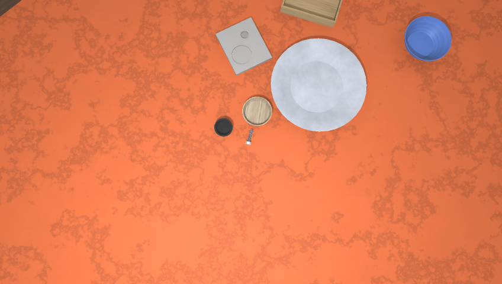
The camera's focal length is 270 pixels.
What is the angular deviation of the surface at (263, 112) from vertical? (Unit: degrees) about 90 degrees
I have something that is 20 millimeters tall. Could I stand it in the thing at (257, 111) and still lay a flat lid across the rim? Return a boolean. false
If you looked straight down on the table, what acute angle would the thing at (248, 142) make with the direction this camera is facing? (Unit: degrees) about 13 degrees
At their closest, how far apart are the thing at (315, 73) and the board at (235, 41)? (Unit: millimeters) about 18 millimeters
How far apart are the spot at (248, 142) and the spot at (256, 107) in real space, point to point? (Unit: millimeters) about 72 millimeters
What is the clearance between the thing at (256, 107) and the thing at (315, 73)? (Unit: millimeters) about 11 millimeters
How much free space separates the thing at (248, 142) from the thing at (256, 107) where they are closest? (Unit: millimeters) about 9 millimeters
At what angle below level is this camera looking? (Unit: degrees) about 84 degrees
